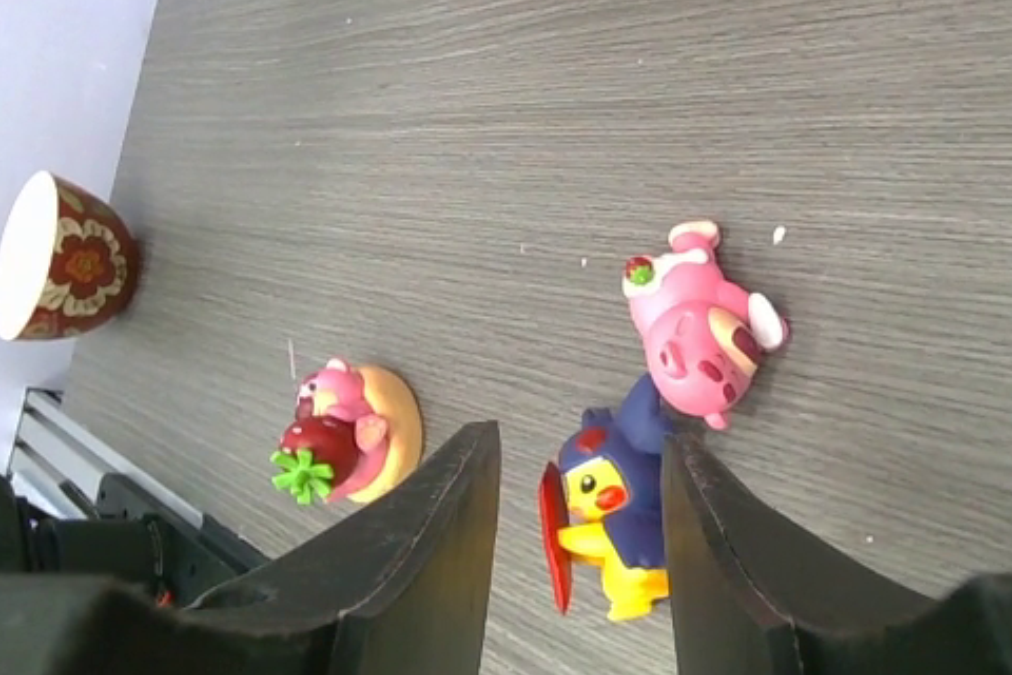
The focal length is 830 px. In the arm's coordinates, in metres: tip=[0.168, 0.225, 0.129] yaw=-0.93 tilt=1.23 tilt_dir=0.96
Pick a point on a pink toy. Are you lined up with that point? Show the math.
Pink toy: at (707, 332)
Where the gripper would land if lowered vertically: (848, 488)
Error right in the picture ≈ -0.026 m
Error up in the picture ≈ 0.043 m
Picture right, in the arm's axes = (cos(yaw), sin(yaw)) = (cos(-0.93), sin(-0.93)) = (0.598, -0.802)
Picture up, in the arm's axes = (-sin(yaw), cos(yaw)) = (0.802, 0.598)
Move = error right × picture right + error up × picture up = -0.026 × (0.598, -0.802) + 0.043 × (0.802, 0.598) = (0.019, 0.047) m
New position = tip + move = (0.168, 0.225) + (0.019, 0.047) = (0.187, 0.272) m
Length of the move = √(0.019² + 0.047²) = 0.051 m
Lined up (within 0.02 m)? 0.051 ≥ 0.02, so no
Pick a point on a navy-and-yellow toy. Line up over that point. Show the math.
Navy-and-yellow toy: at (604, 486)
Where the gripper would land if lowered vertically: (848, 488)
Error right in the picture ≈ -0.062 m
Error up in the picture ≈ 0.001 m
Picture right, in the arm's axes = (cos(yaw), sin(yaw)) = (cos(-0.93), sin(-0.93)) = (0.598, -0.802)
Picture up, in the arm's axes = (-sin(yaw), cos(yaw)) = (0.802, 0.598)
Move = error right × picture right + error up × picture up = -0.062 × (0.598, -0.802) + 0.001 × (0.802, 0.598) = (-0.036, 0.050) m
New position = tip + move = (0.168, 0.225) + (-0.036, 0.050) = (0.132, 0.275) m
Length of the move = √((-0.036)² + 0.050²) = 0.062 m
Already lined up (within 0.02 m)? 0.062 ≥ 0.02, so no
